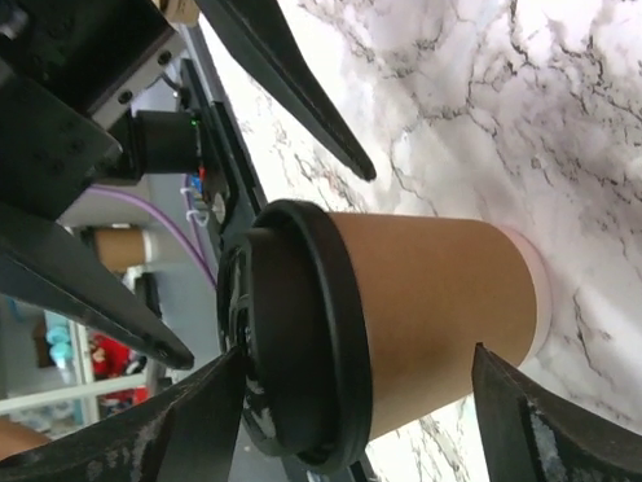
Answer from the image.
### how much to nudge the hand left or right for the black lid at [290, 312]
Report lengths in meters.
It's 0.016m left.

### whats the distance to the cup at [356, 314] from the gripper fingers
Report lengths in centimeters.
approx 2.3cm

